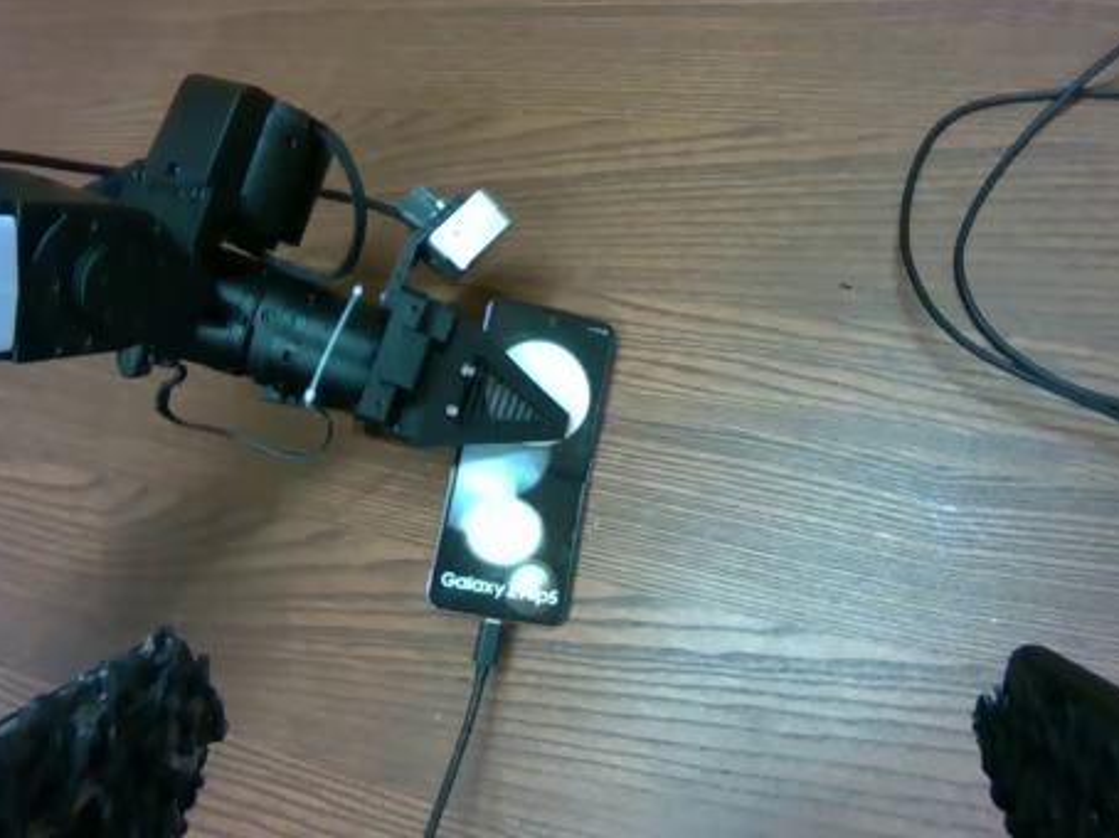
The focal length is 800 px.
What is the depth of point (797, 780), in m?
0.362
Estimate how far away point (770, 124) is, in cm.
47.9
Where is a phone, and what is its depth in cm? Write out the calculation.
Pixel: (504, 570)
Endpoints: (495, 616), (553, 308)
Span in pixels = √((553 − 495)² + (616 − 308)²) = 313 px
Real span ≈ 16.8 cm
Distance = focal length × real span / span in pixels = 800 × 16.8 / 313 = 42.9 cm
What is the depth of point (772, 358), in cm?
43.0
